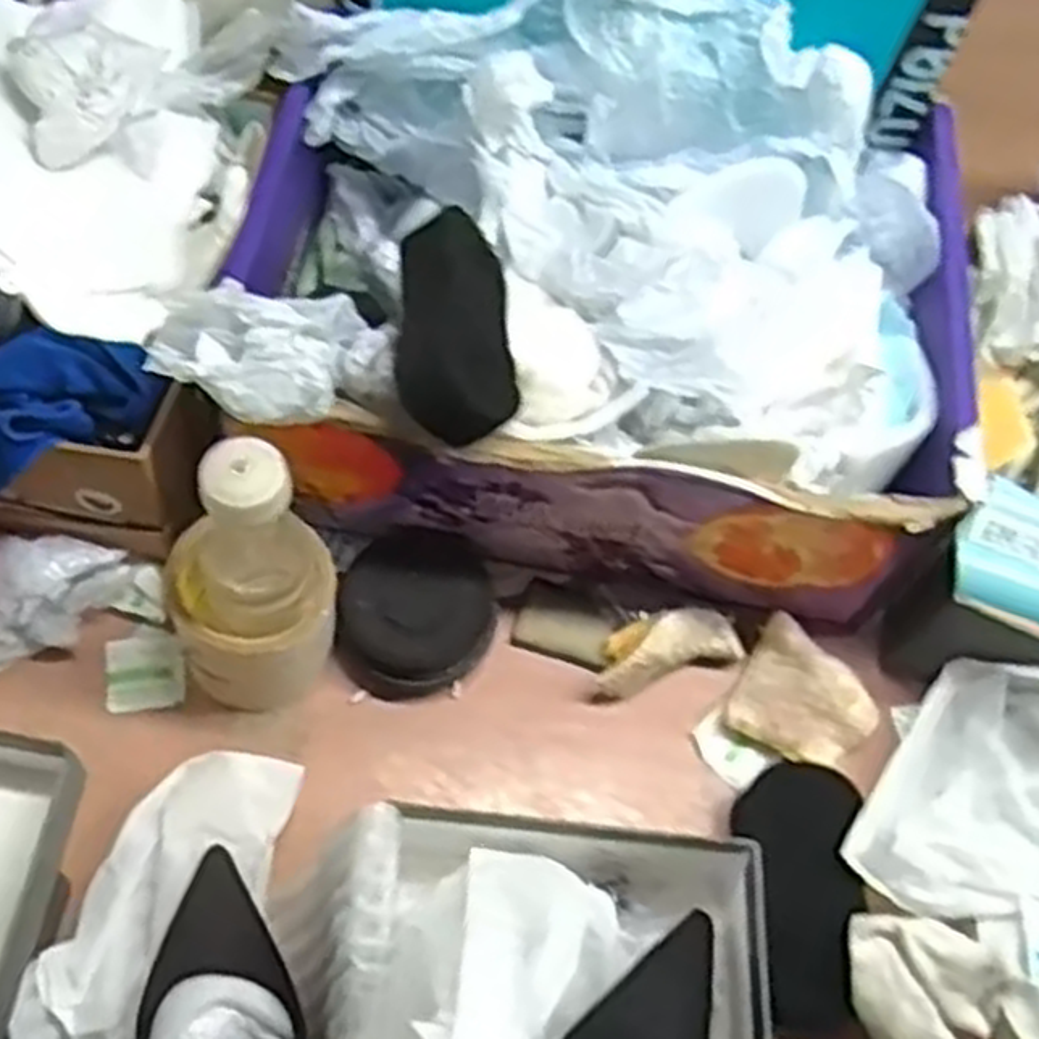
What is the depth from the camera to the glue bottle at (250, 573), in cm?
60.1
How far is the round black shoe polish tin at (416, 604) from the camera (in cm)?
67.1
